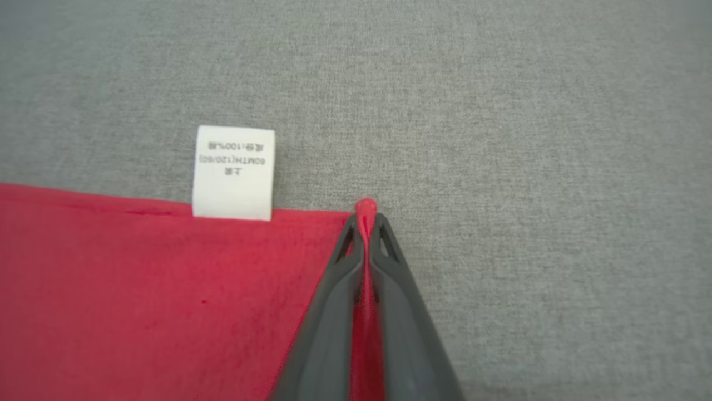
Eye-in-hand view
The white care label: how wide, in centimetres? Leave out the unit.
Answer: 2.8
